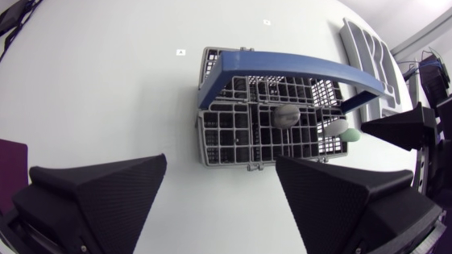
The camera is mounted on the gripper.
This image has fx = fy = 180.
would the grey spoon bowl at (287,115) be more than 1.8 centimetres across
Yes.
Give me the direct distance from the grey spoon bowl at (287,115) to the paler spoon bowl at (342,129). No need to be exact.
8 centimetres.
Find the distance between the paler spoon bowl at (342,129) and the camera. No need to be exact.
20 centimetres.
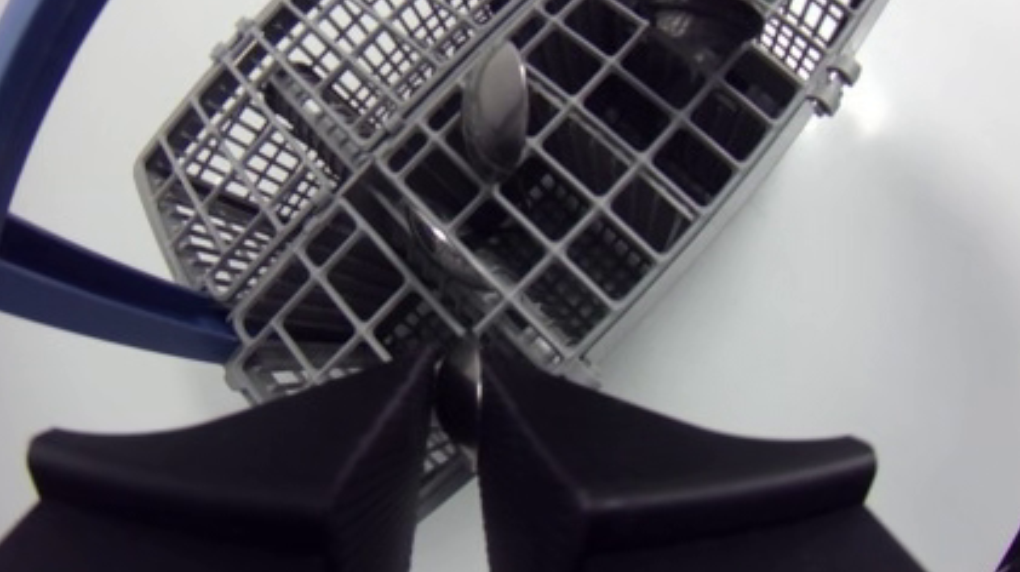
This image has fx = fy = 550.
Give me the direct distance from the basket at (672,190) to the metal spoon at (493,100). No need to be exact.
4 centimetres.
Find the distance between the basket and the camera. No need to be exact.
12 centimetres.
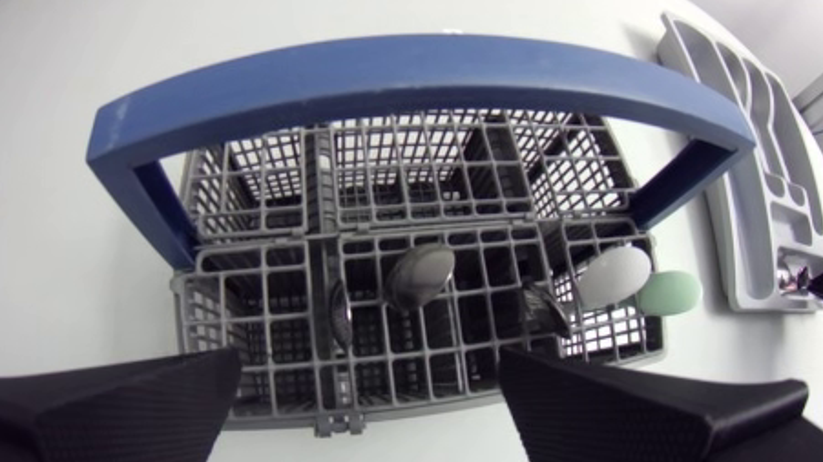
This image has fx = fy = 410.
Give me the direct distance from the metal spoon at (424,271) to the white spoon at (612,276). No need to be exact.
8 centimetres.
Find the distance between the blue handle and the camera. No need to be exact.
7 centimetres.
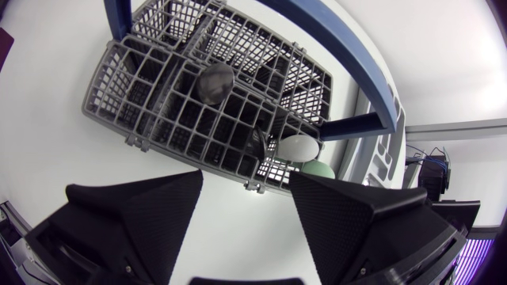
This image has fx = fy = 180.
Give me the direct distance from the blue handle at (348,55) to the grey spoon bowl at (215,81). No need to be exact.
9 centimetres.
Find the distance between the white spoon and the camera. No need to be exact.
14 centimetres.
